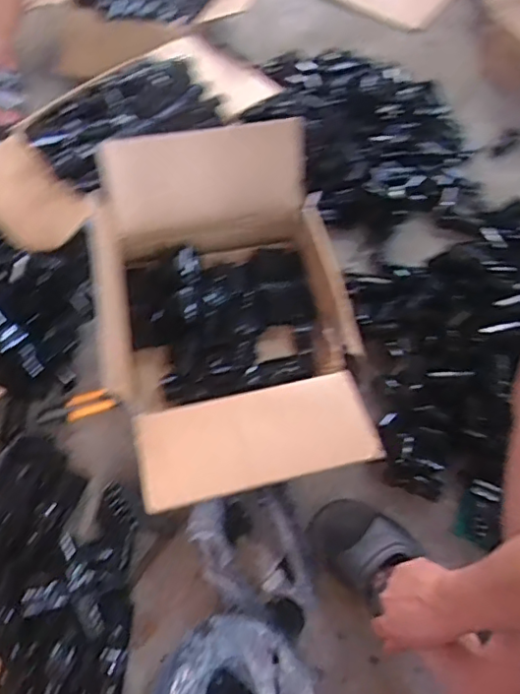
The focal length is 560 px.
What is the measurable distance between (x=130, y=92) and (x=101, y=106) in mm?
60

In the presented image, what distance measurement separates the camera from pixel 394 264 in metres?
1.036

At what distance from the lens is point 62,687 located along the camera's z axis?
702 millimetres

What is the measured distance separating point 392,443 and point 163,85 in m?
0.743

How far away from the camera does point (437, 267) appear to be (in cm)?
96.8

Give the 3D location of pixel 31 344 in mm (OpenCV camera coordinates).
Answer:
(-357, -6, 862)

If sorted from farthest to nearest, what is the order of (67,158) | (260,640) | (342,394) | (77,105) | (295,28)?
(295,28) > (77,105) > (67,158) > (342,394) > (260,640)

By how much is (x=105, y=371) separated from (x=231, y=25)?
3.671 ft

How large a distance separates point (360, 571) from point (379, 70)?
1070 mm

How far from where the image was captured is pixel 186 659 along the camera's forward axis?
698mm

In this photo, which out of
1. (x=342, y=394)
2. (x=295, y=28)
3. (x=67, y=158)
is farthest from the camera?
(x=295, y=28)

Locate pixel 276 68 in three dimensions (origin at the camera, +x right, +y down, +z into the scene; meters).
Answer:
(0.038, -0.639, 1.247)

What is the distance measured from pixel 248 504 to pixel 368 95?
87.5 cm

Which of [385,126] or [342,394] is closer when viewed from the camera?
[342,394]

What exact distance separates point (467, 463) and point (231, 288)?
0.439m

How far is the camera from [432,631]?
0.663 meters

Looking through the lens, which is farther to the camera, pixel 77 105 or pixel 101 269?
pixel 77 105

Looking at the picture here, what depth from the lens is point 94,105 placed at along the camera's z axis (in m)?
0.997

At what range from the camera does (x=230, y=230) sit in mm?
891

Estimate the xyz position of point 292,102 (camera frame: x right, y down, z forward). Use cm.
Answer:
(6.3, -48.4, 108.2)

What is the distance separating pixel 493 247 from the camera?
3.164 ft

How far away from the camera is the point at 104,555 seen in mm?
780

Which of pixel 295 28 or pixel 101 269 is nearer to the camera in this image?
pixel 101 269
